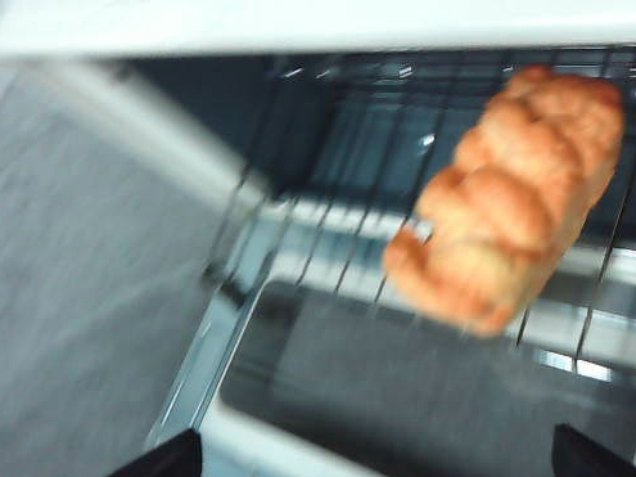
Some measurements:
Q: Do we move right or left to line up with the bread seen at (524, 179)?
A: right
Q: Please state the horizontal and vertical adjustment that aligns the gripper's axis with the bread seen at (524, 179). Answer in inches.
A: right: 2.1, up: 1.6
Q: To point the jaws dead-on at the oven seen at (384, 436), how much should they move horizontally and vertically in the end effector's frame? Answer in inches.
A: right: 0.2, down: 4.5
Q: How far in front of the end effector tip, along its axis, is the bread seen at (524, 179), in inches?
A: 4.1
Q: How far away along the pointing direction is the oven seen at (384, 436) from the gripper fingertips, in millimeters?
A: 173
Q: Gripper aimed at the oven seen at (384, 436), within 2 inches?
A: no
